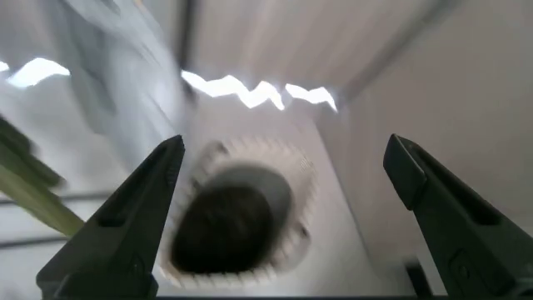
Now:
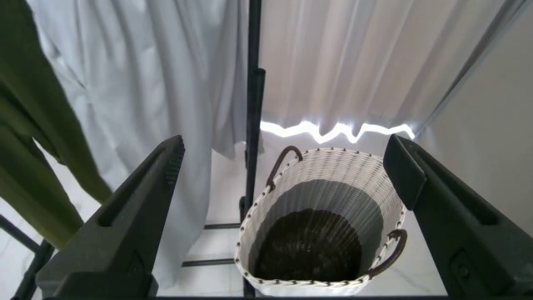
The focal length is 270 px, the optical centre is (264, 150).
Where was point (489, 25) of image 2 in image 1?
[411, 18]
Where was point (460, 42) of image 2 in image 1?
[386, 27]
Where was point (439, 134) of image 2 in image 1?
[351, 109]
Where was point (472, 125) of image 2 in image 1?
[378, 109]
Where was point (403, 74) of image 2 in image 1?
[332, 48]
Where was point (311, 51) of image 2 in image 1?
[246, 10]
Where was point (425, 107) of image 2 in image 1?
[346, 79]
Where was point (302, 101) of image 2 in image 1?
[231, 59]
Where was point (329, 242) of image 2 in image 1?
[244, 206]
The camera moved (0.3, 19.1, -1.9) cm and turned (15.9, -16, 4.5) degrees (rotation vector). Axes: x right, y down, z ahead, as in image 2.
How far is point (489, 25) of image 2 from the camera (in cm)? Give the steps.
In image 1: (411, 18)
Lens distortion: small
Without the rotation = (411, 18) rotated by (-15.9, 16, -4.5) degrees = (495, 70)
Shift in y = 70 - 25 = 45 px
Pixels from centre = 70 - 150 = -80 px
Depth = (focal length * move down - pixels from centre * move ahead) / shift = (270 * 19.1 - (-80) * (-1.9)) / 45 = (5157 - 152) / 45 = 5005 / 45 = 111.2 cm
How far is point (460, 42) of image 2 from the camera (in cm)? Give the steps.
In image 1: (386, 27)
Lens distortion: small
Without the rotation = (386, 27) rotated by (-15.9, 16, -4.5) degrees = (466, 84)
Shift in y = 84 - 42 = 42 px
Pixels from centre = 84 - 150 = -66 px
Depth = (focal length * move down - pixels from centre * move ahead) / shift = (270 * 19.1 - (-66) * (-1.9)) / 42 = (5157 - 125.4) / 42 = 5031.6 / 42 = 119.8 cm
